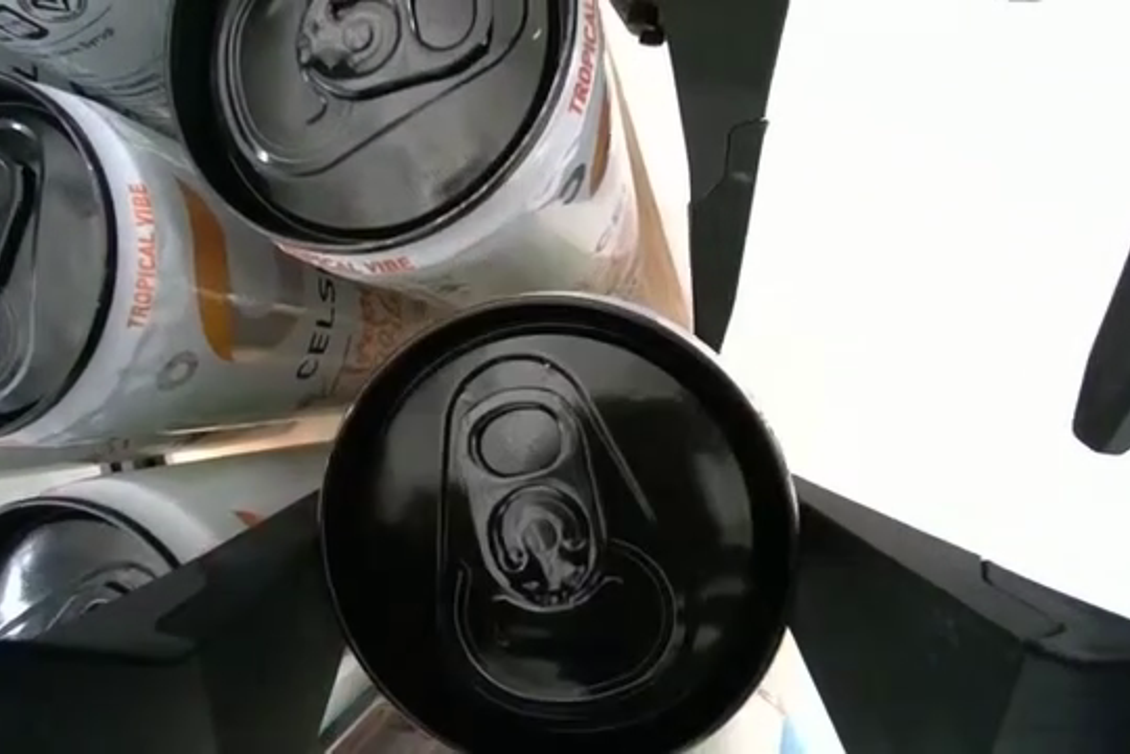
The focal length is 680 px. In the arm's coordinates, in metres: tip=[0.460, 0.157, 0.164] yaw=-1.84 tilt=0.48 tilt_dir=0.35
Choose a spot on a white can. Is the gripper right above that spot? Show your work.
White can: pixel (557, 522)
Spot straight below the gripper: (558, 501)
Offset right in the picture ≈ 0.006 m
Offset up in the picture ≈ 0.001 m
Picture right, in the arm's axes = (cos(yaw), sin(yaw)) = (cos(-1.84), sin(-1.84)) = (-0.266, -0.964)
Picture up, in the arm's axes = (-sin(yaw), cos(yaw)) = (0.964, -0.266)
Move = offset right × picture right + offset up × picture up = 0.006 × (-0.266, -0.964) + 0.001 × (0.964, -0.266) = (-0.001, -0.006) m
Goal = tip + move = (0.460, 0.157) + (-0.001, -0.006) = (0.459, 0.151) m
Length of the move = √((-0.001)² + (-0.006)²) = 0.006 m
Lined up (within 0.02 m)? 0.006 < 0.02, so yes
